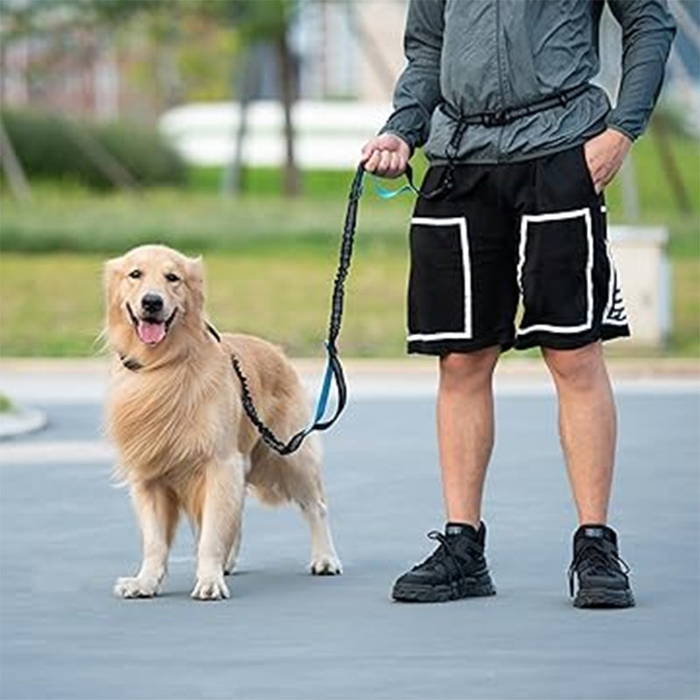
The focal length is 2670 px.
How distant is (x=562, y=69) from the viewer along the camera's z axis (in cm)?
759

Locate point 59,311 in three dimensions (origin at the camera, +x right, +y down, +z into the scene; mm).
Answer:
(-2532, -332, 23297)

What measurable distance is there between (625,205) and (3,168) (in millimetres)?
9337

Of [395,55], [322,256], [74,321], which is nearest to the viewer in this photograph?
[74,321]

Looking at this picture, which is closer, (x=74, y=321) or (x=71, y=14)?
(x=74, y=321)

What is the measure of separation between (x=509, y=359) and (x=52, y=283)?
774 centimetres

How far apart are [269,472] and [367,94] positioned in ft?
168

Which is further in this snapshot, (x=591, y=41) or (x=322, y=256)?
(x=322, y=256)

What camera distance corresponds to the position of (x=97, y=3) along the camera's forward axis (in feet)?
136

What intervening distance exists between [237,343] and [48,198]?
2952cm

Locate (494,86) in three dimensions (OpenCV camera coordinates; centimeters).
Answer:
(41, -75, 762)

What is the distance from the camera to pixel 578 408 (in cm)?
768

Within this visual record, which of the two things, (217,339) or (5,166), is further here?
(5,166)

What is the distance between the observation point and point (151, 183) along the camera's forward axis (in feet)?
140

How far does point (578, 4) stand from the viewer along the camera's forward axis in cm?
758

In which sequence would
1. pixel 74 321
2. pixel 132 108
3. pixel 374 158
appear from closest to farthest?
pixel 374 158 → pixel 74 321 → pixel 132 108

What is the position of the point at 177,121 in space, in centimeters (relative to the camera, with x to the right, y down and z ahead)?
(-352, -466, 5434)

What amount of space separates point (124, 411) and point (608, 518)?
8.14 ft

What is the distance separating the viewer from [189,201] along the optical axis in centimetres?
3741

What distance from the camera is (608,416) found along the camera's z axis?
25.3ft

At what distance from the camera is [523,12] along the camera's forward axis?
757 centimetres

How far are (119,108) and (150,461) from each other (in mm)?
65960

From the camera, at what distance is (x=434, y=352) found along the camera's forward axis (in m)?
7.79
